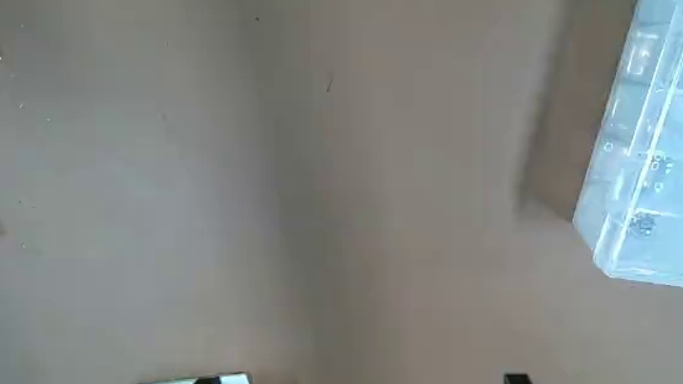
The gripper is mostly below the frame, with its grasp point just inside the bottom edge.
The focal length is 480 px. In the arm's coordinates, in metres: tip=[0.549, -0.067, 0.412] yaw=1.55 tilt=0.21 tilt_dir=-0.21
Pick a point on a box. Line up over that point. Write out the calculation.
Box: at (673, 109)
Spot straight below the gripper: (402, 144)
Gap right in the picture ≈ 0.249 m
Gap up in the picture ≈ 0.048 m
Picture right, in the arm's axes = (cos(yaw), sin(yaw)) = (cos(1.55), sin(1.55)) = (0.021, 1.000)
Picture up, in the arm's axes = (-sin(yaw), cos(yaw)) = (-1.000, 0.021)
Move = gap right × picture right + gap up × picture up = 0.249 × (0.021, 1.000) + 0.048 × (-1.000, 0.021) = (-0.043, 0.250) m
Goal = tip + move = (0.549, -0.067) + (-0.043, 0.250) = (0.506, 0.183) m
Distance to move = √((-0.043)² + 0.250²) = 0.254 m
Lined up already (within 0.02 m)? 0.254 ≥ 0.02, so no
